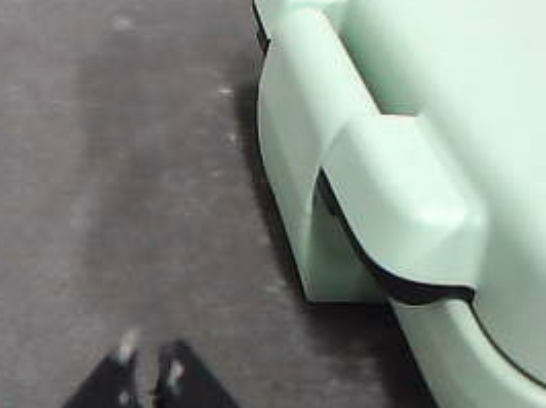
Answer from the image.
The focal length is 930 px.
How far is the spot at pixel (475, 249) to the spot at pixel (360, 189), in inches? 1.3 in.
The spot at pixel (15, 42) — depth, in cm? 43.2 cm.
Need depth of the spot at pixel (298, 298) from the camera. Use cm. 32.0 cm.
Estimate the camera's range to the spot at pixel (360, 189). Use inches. 10.0 in.
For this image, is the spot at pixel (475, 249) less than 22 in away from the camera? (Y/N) Y.
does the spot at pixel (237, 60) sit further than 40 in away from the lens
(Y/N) N.
